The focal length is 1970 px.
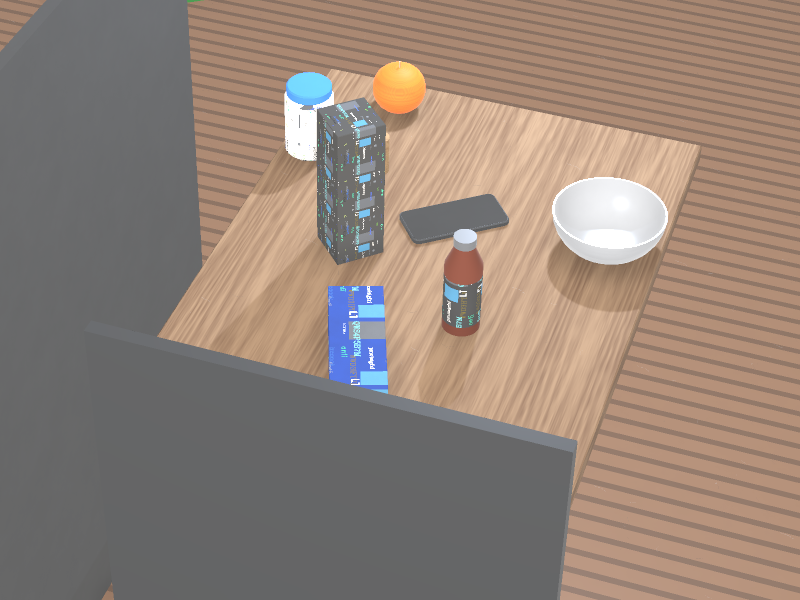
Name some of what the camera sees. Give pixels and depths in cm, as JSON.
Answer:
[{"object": "phone", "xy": [453, 218], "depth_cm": 274.7}, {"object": "bowl", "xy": [609, 219], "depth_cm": 275.0}]

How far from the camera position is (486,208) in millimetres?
2766

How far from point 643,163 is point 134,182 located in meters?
0.779

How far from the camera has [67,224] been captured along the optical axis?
281.2 cm

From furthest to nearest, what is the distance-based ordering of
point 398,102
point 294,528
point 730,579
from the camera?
point 730,579, point 398,102, point 294,528

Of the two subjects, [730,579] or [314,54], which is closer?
[730,579]

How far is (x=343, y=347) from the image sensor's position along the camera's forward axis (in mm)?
2439

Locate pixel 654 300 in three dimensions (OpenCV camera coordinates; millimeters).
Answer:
(508, 1, 3919)

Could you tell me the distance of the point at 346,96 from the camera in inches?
117.37

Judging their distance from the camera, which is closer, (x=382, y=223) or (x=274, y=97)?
(x=382, y=223)

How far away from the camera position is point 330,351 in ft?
7.982

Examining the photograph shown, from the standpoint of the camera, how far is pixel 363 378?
2397 millimetres

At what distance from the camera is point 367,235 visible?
104.98 inches

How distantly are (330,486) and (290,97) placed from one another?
66.5cm

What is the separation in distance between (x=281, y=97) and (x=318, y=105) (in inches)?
64.98

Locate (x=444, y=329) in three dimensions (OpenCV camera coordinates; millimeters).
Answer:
(58, 39, 2580)

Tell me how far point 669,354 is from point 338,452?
1.582 metres

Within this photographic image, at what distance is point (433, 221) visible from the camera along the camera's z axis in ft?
8.993
